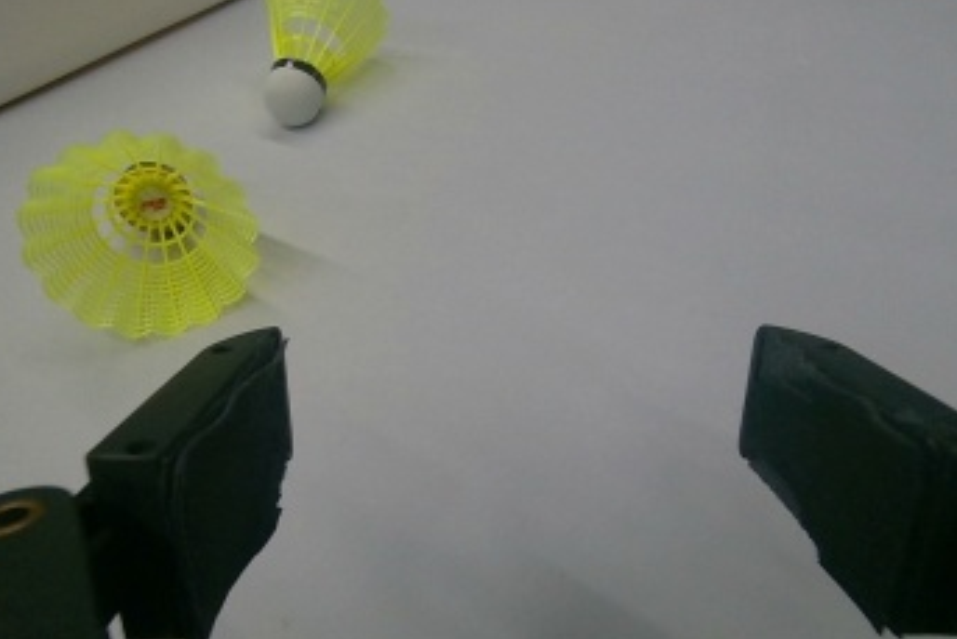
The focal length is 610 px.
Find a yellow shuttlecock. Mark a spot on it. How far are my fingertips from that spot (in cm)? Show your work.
Where the fingertips would meet: pixel (513, 356), depth ≈ 11.2 cm
Yellow shuttlecock: pixel (135, 216), depth ≈ 20.8 cm
Forward = object depth - fingertip depth = 20.8 - 11.2 = 9.6 cm
Right of the fingertips ≈ -12.2 cm
Down from the fingertips ≈ -4.2 cm
Distance = √(forward² + right² + down²) = √(9.6² + (-12.2)² + (-4.2)²) = 16.1 cm
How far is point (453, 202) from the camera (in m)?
0.234
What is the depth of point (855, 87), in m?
0.264
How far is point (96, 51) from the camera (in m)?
0.365
